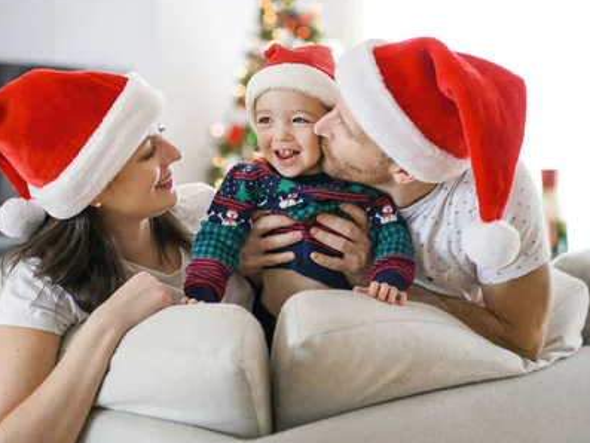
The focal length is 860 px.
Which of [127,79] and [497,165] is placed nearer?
[497,165]

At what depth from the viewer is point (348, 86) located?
1.52 metres

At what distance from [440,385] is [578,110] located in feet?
13.9

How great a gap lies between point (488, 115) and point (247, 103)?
0.65m

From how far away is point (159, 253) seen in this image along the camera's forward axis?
187 centimetres

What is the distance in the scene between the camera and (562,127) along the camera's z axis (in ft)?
17.3

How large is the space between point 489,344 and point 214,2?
5328 mm

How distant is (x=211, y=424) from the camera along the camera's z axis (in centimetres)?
117

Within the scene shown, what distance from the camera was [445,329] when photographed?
1359 millimetres

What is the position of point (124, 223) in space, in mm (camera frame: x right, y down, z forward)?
(-350, 5, 1751)

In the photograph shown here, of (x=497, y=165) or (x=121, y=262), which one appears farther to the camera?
(x=121, y=262)

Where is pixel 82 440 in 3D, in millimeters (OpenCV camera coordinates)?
(-319, 329, 1283)

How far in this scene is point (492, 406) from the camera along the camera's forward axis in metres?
1.37

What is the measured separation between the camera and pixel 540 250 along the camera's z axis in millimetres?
1521

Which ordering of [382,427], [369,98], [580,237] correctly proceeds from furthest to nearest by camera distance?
[580,237] > [369,98] > [382,427]

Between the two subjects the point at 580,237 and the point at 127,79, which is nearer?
the point at 127,79

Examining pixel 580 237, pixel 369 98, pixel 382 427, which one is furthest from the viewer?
pixel 580 237

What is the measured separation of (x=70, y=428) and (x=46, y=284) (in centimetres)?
29

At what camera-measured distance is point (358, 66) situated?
59.5 inches

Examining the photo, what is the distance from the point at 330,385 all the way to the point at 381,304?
8.0 inches

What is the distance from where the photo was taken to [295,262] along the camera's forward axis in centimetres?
170

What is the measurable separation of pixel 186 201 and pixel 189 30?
171 inches

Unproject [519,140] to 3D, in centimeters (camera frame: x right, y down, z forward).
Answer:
(36, -13, 140)
